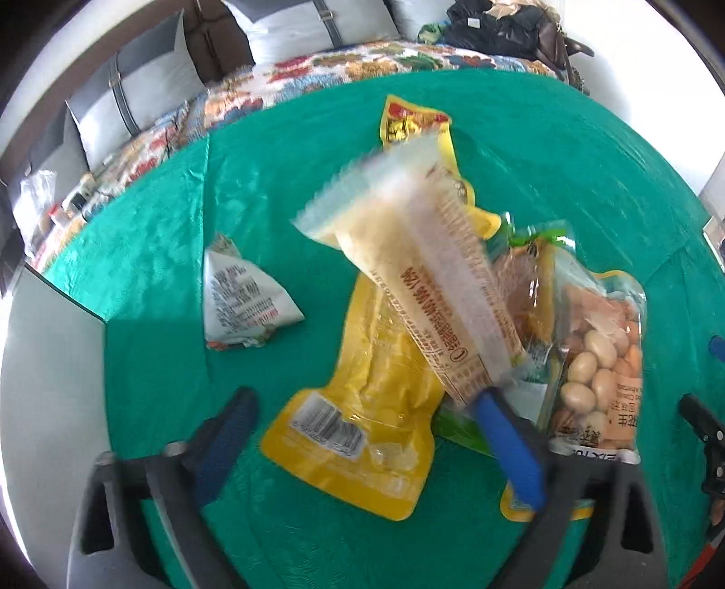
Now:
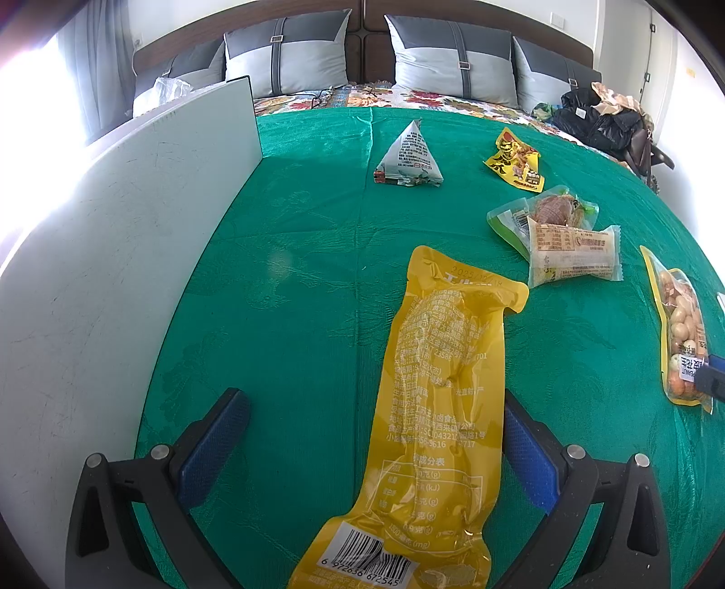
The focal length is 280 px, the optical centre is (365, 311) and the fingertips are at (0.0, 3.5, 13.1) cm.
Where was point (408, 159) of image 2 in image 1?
[234, 322]
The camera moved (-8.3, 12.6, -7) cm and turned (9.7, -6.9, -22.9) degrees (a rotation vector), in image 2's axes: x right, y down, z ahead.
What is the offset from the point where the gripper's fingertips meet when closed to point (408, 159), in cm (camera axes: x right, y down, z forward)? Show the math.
Same point in image 1: (234, 322)
Lens distortion: too large to triangulate
Depth by eye ≈ 20.1 cm
Right of the camera ≈ 3.5 cm
Down from the camera ≈ -12.3 cm
Offset = (right, down, depth) - fingertips = (3.5, -12.3, 20.1) - (0.0, 3.5, 13.1) = (3.5, -15.8, 7.0) cm
Would the fingertips close on that exact spot? no
